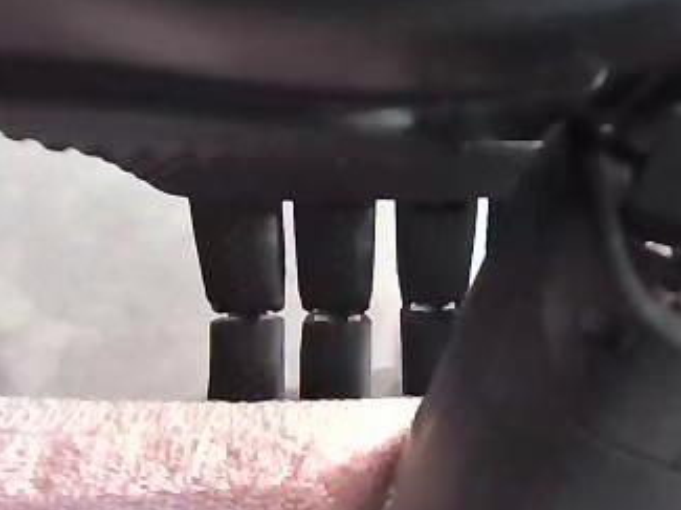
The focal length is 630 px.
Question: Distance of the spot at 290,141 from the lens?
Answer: ~6.4 cm

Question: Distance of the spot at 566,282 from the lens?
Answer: ~5.1 cm

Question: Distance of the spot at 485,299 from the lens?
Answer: ~6.1 cm

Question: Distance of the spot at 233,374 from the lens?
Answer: ~14.0 cm

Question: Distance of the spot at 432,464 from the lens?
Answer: ~6.9 cm

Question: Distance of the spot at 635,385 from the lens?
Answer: ~4.7 cm

